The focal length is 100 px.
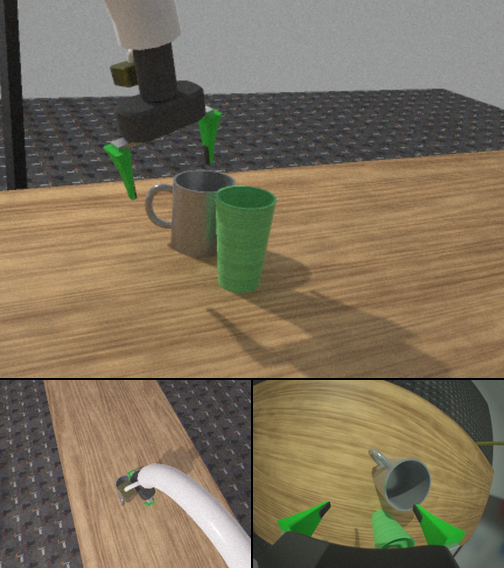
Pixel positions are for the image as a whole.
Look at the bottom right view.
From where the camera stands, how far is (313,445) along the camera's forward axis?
179mm

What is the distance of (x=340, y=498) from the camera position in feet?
0.683

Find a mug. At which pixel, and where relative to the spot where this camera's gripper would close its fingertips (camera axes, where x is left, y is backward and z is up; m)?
[401, 480], offset (-0.062, -0.116, 0.024)

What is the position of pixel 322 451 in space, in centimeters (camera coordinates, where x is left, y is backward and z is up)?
(11.8, -18.5, 4.8)

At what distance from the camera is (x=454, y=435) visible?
0.847 feet

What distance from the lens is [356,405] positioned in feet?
0.609

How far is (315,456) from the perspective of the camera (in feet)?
0.602

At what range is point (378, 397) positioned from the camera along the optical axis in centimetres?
19.2

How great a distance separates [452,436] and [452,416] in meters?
1.810

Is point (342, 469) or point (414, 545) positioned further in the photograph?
point (342, 469)

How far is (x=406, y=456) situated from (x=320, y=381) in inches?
11.90

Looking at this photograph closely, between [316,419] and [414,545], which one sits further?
[316,419]

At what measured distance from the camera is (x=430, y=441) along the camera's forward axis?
0.238m

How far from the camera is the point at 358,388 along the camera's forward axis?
178 mm

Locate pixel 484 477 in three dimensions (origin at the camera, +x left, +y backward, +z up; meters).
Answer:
(-0.623, -0.363, -0.017)

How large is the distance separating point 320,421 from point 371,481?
17.6cm

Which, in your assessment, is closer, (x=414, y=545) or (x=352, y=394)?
(x=414, y=545)

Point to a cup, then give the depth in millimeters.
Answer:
(389, 532), 142 millimeters

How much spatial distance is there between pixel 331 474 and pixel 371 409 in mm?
168
